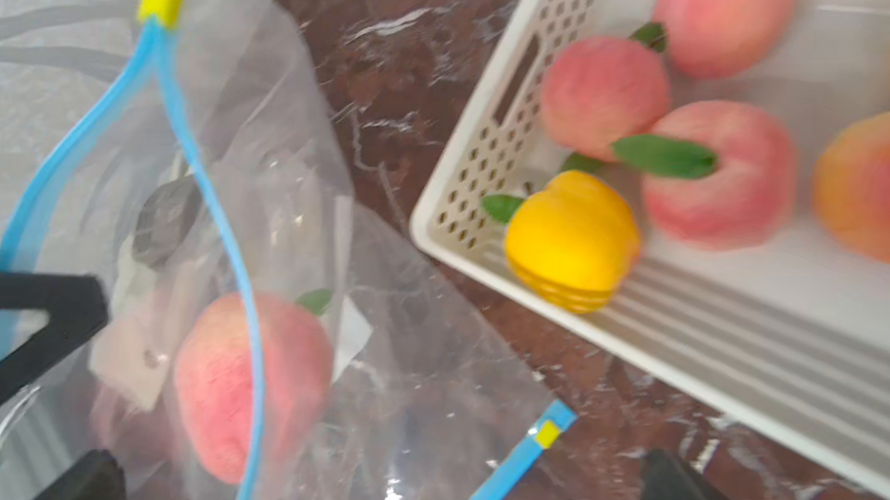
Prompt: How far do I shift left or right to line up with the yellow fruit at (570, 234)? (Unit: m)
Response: right 0.106

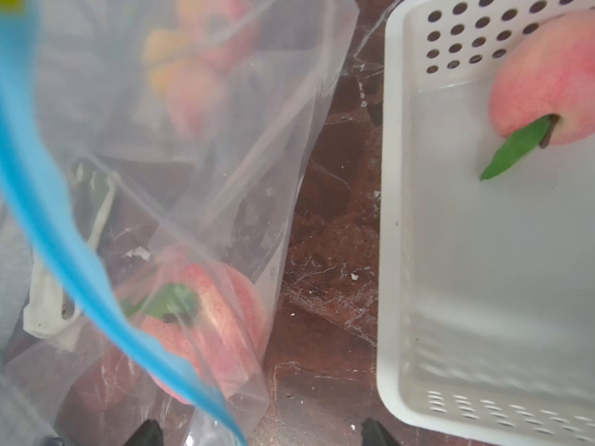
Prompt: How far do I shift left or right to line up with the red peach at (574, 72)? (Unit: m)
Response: right 0.181

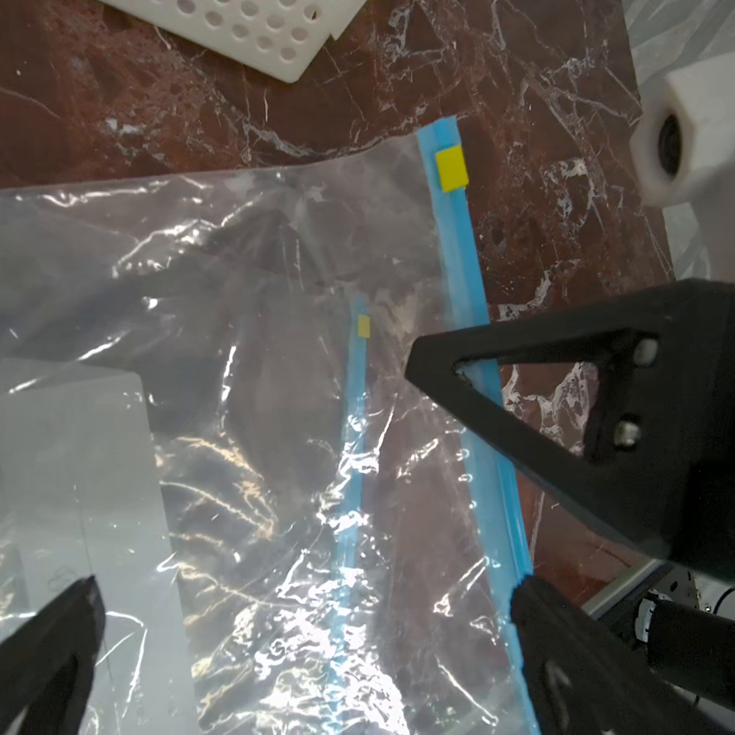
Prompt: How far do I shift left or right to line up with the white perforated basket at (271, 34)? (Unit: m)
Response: left 0.022

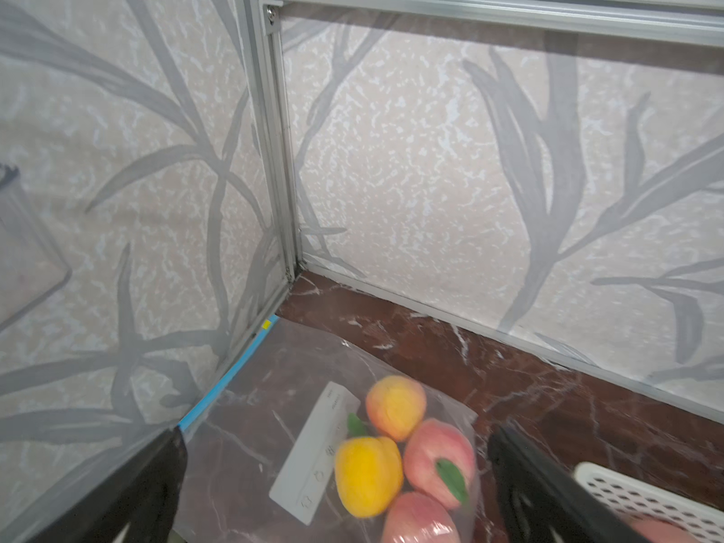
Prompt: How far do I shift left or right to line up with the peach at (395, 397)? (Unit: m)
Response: right 0.068

